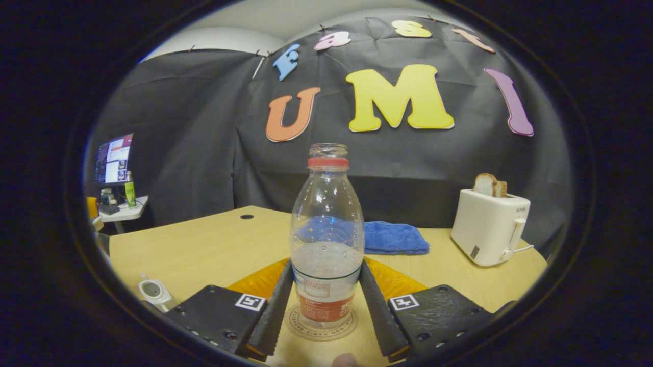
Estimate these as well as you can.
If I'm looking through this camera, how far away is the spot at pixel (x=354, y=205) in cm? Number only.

10.9

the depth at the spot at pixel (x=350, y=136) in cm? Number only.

54.3

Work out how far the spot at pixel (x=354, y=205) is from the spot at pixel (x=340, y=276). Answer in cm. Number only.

5.6

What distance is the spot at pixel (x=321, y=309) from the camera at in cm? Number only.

10.8

